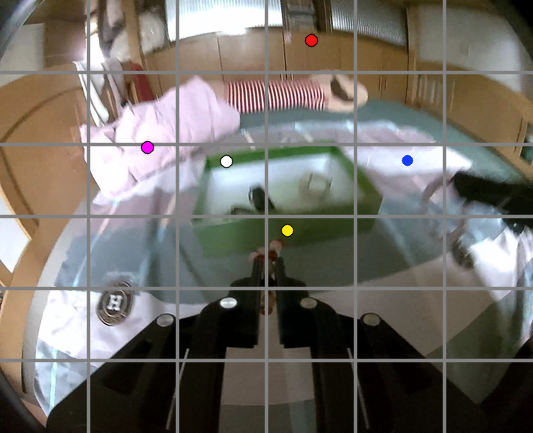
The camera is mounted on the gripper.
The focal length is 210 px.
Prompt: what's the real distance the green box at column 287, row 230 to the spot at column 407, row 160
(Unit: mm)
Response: About 473mm.

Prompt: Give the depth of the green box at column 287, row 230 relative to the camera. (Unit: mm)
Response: About 273mm.

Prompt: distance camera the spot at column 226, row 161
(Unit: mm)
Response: About 411mm.

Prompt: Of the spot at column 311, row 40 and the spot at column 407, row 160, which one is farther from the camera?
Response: The spot at column 311, row 40.

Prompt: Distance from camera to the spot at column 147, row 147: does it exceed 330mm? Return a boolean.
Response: True

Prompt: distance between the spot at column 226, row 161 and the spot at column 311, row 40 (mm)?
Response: About 1124mm.

